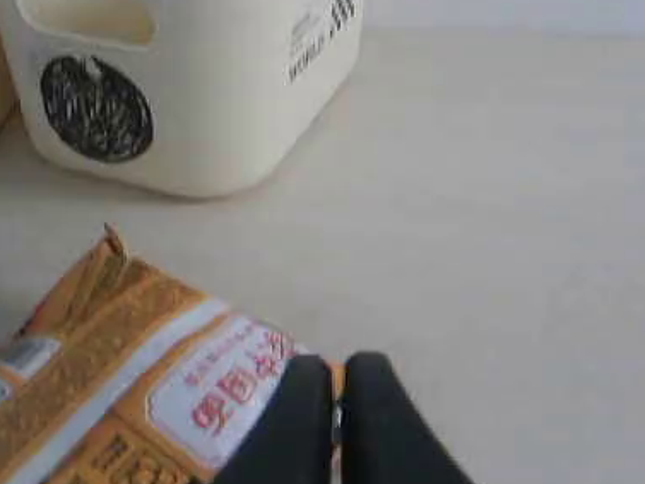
Hey, is the hand aimed at the circle bin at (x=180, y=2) to within about 30 mm?

no

how far do I still have to push forward to be even with the circle bin

Moving straight along its axis, the tool tip reaches the level of the circle bin after 300 mm.

